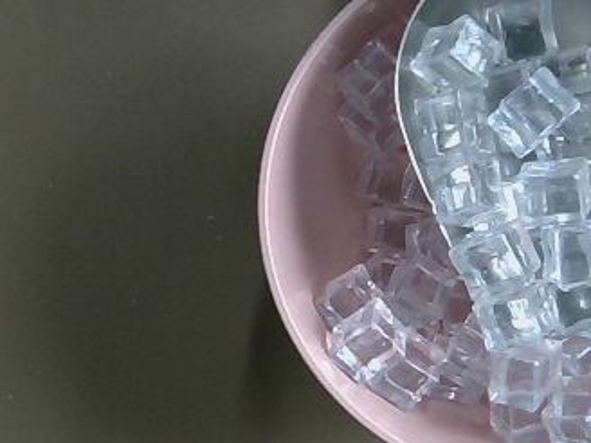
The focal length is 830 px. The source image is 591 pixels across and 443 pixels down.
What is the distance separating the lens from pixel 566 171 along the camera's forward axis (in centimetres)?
29.9

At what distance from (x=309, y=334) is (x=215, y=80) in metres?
0.156

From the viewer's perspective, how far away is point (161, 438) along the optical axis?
38.3 cm

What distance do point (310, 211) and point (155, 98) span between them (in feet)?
0.366

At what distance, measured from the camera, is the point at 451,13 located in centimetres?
30.9

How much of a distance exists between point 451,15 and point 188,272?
0.169 meters

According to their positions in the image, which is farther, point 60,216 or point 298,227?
point 60,216

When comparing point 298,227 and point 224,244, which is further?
point 224,244

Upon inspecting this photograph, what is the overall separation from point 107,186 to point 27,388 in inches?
3.94

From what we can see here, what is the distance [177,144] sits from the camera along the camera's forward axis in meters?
0.403

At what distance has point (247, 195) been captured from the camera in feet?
1.305

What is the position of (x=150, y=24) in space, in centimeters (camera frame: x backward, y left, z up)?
(-41.2, 6.8, 9.3)

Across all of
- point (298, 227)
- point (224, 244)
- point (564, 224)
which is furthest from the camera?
point (224, 244)

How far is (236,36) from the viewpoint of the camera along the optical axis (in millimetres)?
409

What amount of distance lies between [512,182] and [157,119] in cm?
18.0

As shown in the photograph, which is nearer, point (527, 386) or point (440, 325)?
point (527, 386)

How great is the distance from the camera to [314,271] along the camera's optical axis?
0.335 metres

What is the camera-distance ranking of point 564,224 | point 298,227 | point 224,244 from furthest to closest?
point 224,244 > point 298,227 > point 564,224

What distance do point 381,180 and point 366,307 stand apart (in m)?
0.068

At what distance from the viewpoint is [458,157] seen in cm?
30.4

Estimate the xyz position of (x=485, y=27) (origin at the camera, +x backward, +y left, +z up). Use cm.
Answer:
(-31.2, -7.1, 7.2)

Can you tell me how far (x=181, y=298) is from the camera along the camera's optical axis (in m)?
0.392

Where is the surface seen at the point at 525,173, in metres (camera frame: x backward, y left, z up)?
(-0.301, -0.084, 0.018)
